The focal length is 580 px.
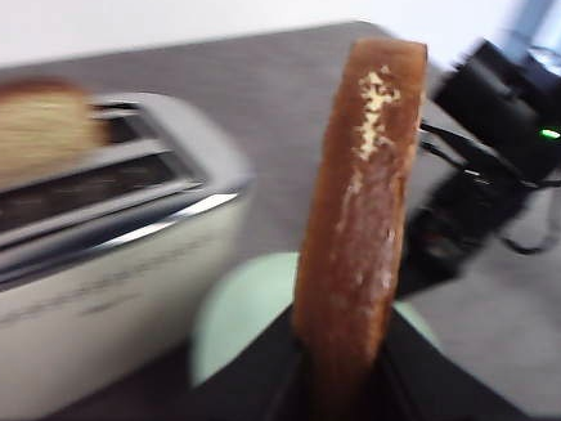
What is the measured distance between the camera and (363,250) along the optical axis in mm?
95

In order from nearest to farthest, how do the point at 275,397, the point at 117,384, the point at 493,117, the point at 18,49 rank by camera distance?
the point at 275,397, the point at 493,117, the point at 117,384, the point at 18,49

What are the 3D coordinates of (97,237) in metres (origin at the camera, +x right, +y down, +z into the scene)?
(-0.109, 0.016, 0.367)

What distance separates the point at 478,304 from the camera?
2.113ft

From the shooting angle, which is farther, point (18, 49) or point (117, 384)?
point (18, 49)

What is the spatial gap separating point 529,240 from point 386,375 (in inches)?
28.61

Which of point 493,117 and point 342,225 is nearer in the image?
point 342,225

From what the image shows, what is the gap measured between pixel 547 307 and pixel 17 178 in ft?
1.862

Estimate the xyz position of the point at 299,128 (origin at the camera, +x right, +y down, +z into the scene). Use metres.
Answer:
(0.026, -0.117, 0.827)

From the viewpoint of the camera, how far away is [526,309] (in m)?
0.655

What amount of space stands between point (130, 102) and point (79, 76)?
376mm

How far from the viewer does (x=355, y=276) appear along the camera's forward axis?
3.77 inches

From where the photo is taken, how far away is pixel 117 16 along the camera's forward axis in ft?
2.880

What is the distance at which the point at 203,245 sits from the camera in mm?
442

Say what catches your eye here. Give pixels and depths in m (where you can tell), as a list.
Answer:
- toaster (61,252): 0.356 m
- plate (233,318)
- bread (362,228): 0.096 m

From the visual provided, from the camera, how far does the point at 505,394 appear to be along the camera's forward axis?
56.4 cm

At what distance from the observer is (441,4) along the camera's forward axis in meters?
1.395

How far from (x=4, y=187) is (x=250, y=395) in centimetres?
34.5
